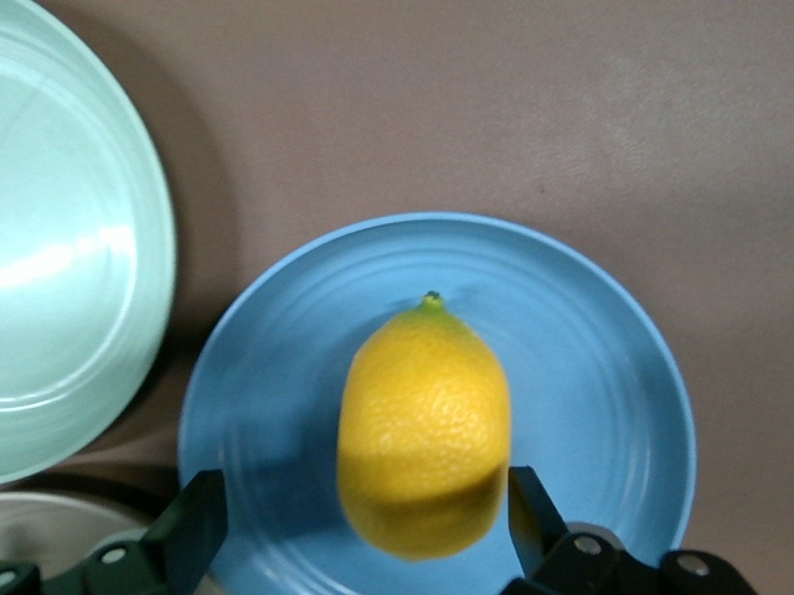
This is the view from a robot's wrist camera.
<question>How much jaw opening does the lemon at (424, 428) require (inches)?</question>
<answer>2.2in</answer>
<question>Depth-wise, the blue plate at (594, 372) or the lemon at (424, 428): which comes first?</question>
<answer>the lemon</answer>
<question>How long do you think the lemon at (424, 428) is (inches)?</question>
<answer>3.4in</answer>
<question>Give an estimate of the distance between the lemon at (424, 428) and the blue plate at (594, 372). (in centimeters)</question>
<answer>8.2cm</answer>
